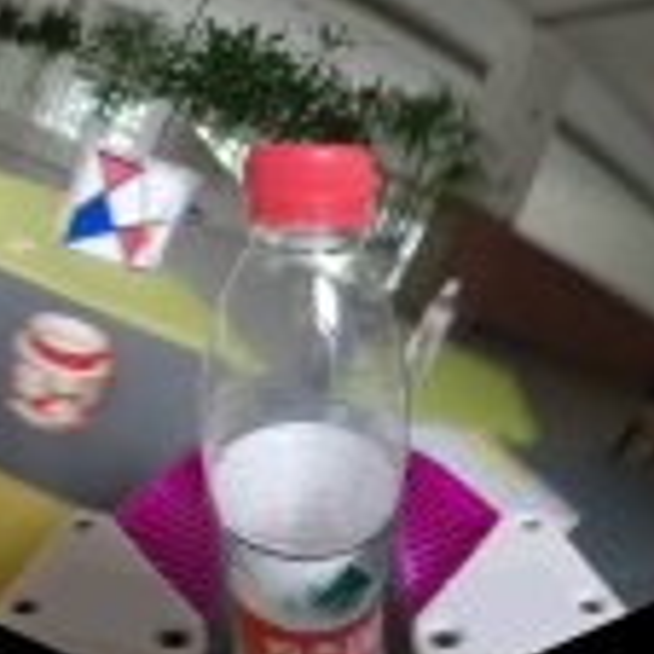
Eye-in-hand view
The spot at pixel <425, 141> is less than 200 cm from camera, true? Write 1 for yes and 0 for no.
0
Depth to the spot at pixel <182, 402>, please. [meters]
0.617 m
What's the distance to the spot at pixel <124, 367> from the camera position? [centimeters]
62.0 cm
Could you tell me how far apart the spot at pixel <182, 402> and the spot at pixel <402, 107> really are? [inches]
153.1 in
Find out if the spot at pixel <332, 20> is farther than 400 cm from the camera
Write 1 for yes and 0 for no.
1
